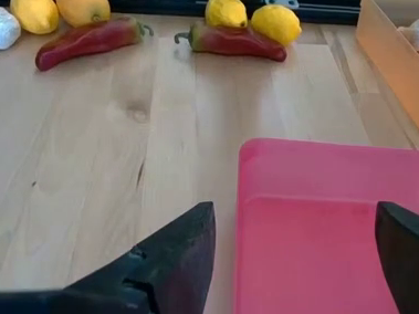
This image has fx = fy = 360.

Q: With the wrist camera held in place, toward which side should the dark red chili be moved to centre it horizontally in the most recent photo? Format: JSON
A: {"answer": "right"}
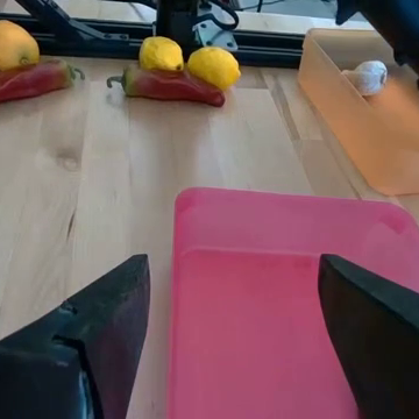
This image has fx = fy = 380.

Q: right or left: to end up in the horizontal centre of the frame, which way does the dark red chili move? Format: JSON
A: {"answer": "right"}
